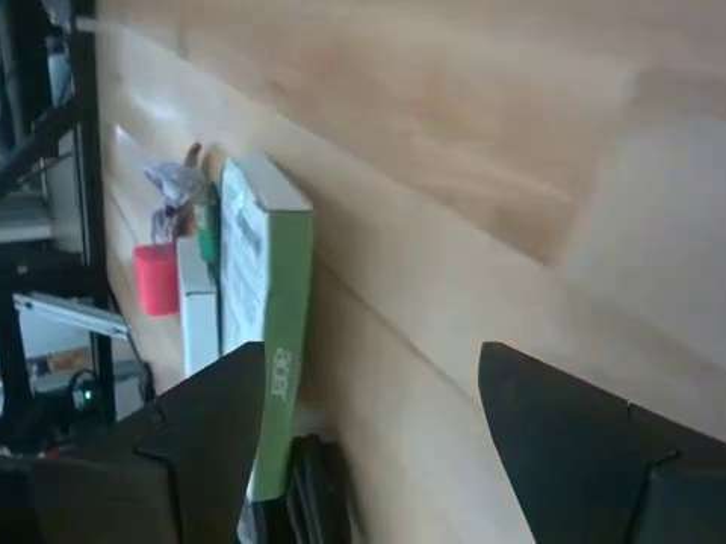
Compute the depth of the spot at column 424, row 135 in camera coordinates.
Around 139 mm.
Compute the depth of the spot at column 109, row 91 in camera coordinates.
Around 459 mm.
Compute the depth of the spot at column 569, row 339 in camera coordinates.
Around 112 mm.
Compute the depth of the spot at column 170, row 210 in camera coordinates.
Around 302 mm.
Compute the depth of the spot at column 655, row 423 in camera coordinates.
Around 70 mm.
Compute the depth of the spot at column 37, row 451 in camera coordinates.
Around 667 mm.
